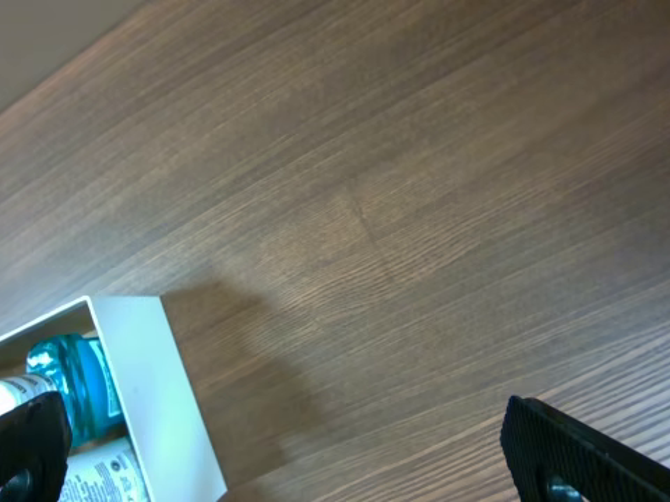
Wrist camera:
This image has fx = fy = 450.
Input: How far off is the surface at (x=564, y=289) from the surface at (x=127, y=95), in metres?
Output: 0.444
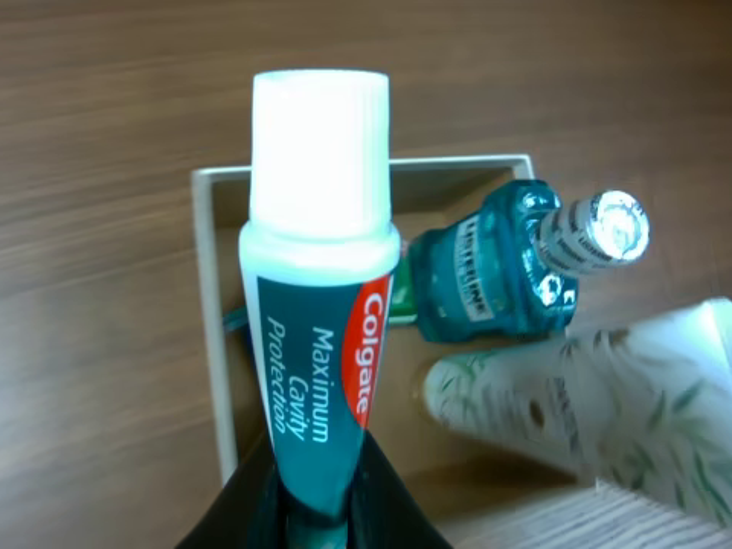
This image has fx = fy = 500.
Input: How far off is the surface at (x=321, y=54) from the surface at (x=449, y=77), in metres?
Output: 0.107
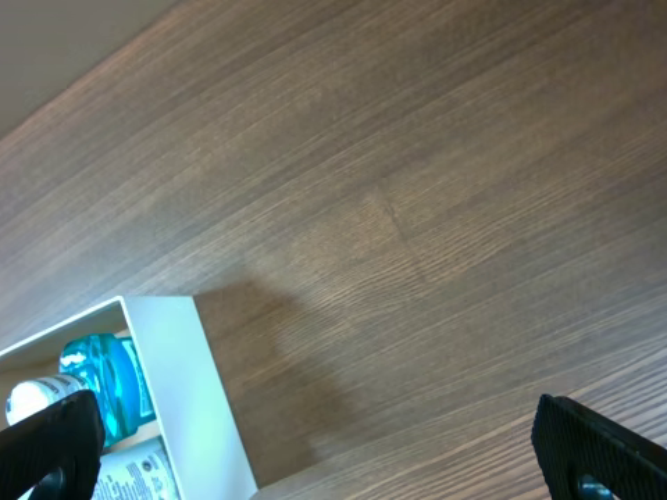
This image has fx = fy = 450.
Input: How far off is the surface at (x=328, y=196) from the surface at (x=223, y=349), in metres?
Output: 0.172
